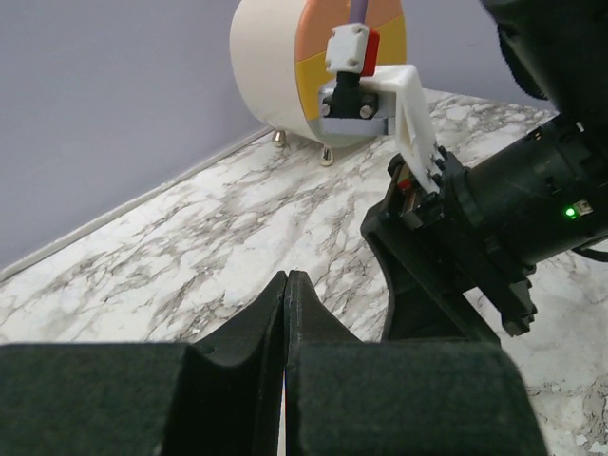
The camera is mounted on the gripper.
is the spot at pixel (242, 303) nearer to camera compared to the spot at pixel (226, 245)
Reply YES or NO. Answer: YES
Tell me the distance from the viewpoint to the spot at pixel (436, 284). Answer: 172 millimetres
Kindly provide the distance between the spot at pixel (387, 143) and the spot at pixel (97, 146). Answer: 467 millimetres
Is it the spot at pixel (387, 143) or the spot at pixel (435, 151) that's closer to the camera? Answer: the spot at pixel (435, 151)
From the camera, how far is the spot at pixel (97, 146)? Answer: 582 millimetres
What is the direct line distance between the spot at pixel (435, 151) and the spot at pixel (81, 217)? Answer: 602 millimetres
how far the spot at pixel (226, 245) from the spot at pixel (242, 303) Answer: 108 millimetres
